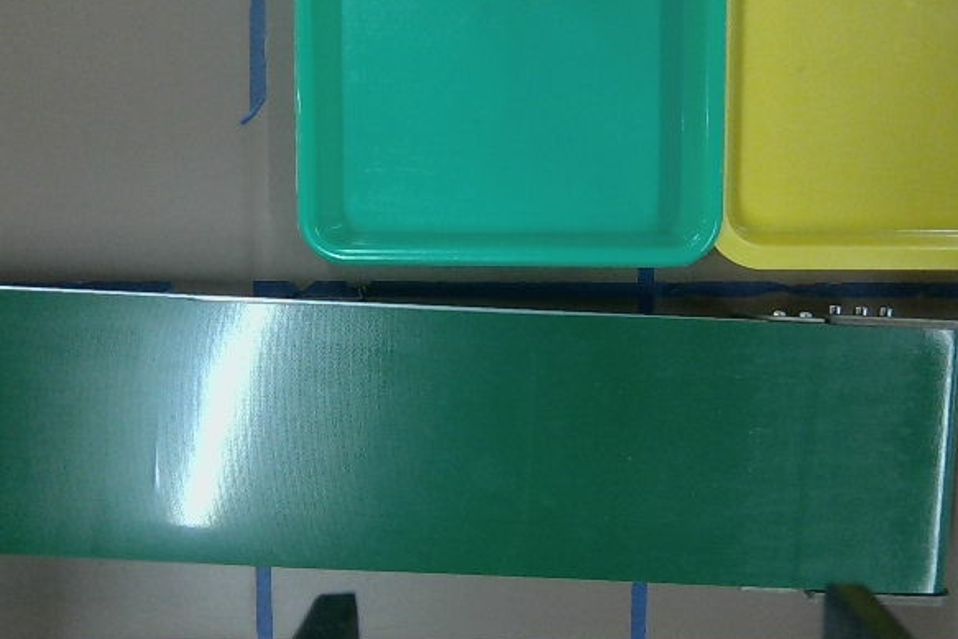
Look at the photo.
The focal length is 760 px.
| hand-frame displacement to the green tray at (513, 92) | left: 2 cm, up: 17 cm and forward: 33 cm |
